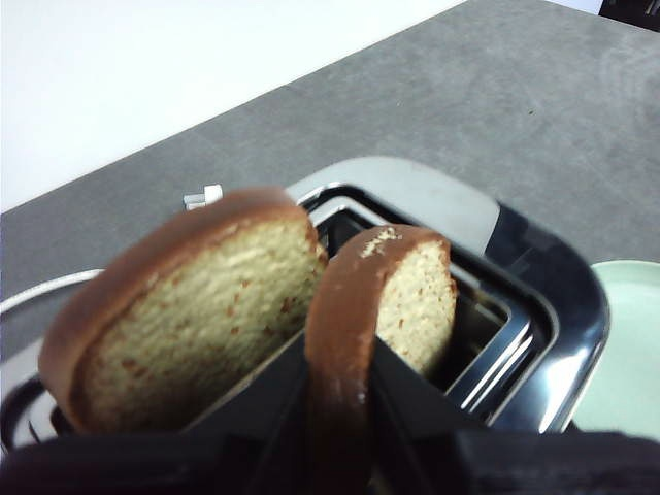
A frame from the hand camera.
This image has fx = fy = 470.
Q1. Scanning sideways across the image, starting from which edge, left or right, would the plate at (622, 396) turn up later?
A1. left

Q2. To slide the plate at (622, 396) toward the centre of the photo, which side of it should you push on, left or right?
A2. right

